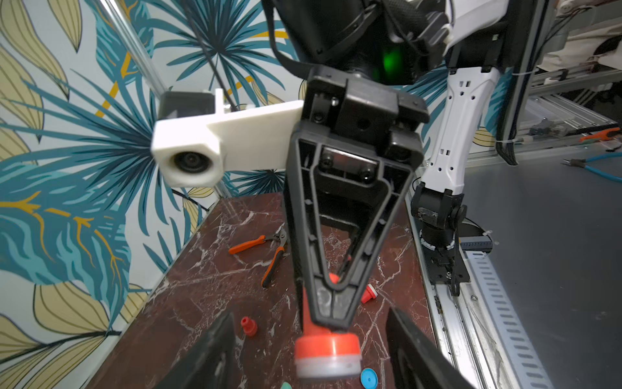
Straight-line distance, the stamp seen at x=326, y=349 to the spot at pixel x=129, y=337?
[a] 69.5 centimetres [b] 106.7 centimetres

a

Straight-line distance, the spot at pixel x=75, y=25 to the spot at pixel x=497, y=72?
[a] 56.9 centimetres [b] 153.3 centimetres [c] 93.4 centimetres

c

Straight-line distance, the spot at pixel x=182, y=375 to the spot at pixel x=488, y=90?
[a] 24.8 centimetres [b] 46.9 centimetres [c] 13.1 centimetres

b

Straight-line distance, the spot at pixel x=376, y=146 to the spot at pixel x=146, y=240?
[a] 129.2 centimetres [b] 77.7 centimetres [c] 46.8 centimetres

b

Which is nearer in depth, the spot at pixel x=129, y=337 or the stamp seen at x=326, y=349?
[a] the spot at pixel x=129, y=337 [b] the stamp seen at x=326, y=349

b

Next: the spot at pixel x=497, y=72 or the spot at pixel x=146, y=240, which is closer to the camera?
[a] the spot at pixel x=146, y=240 [b] the spot at pixel x=497, y=72

b

The spot at pixel x=376, y=146 — depth?
[a] 7.7 centimetres [b] 11.5 centimetres

b

